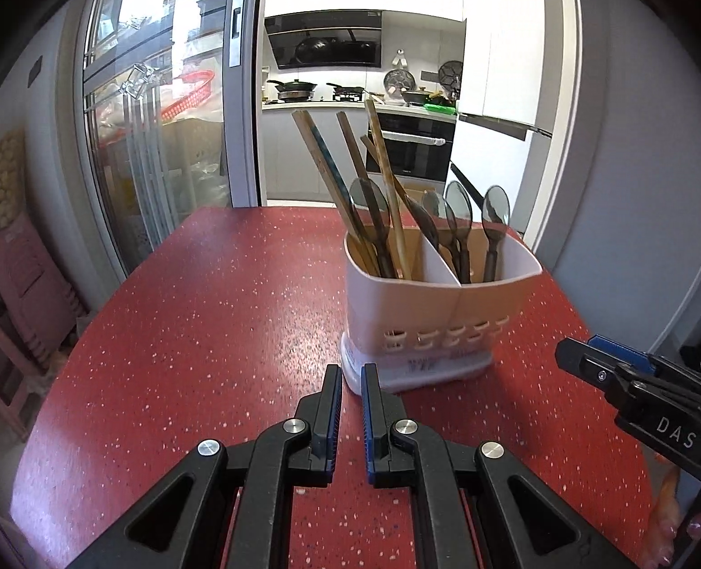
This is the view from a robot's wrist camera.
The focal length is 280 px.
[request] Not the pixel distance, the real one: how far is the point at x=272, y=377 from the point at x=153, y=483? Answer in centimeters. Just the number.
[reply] 16.1
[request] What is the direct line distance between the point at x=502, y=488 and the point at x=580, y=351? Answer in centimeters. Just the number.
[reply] 10.9
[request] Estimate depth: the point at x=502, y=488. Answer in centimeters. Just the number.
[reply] 4.5
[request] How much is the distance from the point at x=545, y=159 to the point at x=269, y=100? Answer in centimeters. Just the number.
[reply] 212.7
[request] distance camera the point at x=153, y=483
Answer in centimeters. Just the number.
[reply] 14.4
